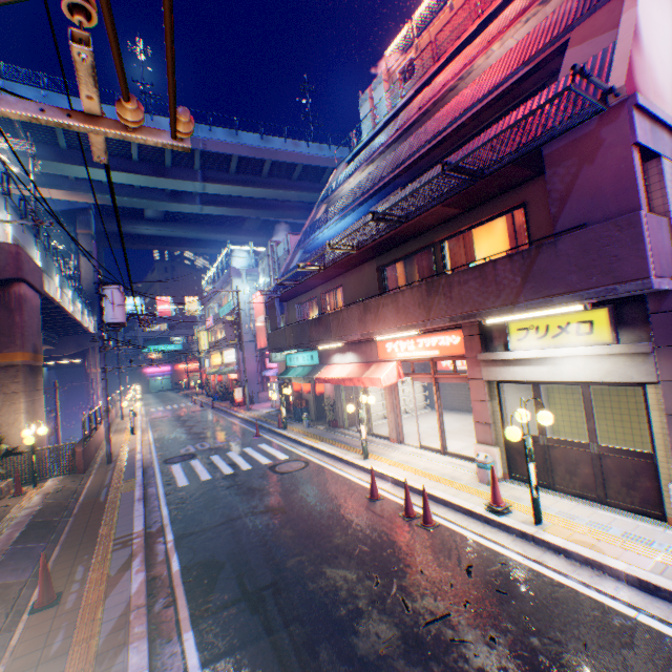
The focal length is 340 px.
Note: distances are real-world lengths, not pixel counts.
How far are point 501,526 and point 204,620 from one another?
5.65 metres

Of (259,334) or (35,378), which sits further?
(259,334)

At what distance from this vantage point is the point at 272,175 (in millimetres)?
38219

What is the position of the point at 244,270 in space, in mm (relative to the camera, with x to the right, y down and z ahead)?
(-8656, -6183, 31656)

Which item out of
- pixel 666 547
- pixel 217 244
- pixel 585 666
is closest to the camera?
pixel 585 666

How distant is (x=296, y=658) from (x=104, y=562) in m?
4.86

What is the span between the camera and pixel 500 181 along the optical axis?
7.82 metres

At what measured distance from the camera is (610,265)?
18.4 feet

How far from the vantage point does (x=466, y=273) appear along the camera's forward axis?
802 cm

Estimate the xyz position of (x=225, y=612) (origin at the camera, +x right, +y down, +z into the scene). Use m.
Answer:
(-1.77, 4.43, 5.38)

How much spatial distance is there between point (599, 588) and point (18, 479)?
15.7 m

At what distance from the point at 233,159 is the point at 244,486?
33.5 m

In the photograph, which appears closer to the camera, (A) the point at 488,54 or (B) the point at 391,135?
(A) the point at 488,54

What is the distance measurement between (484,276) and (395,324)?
3296 millimetres

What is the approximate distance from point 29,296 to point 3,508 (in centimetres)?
829

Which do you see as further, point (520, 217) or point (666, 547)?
point (520, 217)

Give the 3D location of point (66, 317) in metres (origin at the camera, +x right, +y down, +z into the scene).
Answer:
(-24.00, -1.64, 29.94)

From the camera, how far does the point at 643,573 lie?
195 inches

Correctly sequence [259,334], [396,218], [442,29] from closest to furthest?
[396,218] → [442,29] → [259,334]

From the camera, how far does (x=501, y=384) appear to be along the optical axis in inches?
351

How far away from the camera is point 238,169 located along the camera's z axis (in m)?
36.3

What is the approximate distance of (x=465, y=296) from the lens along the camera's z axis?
8.09m

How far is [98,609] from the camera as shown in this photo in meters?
5.46
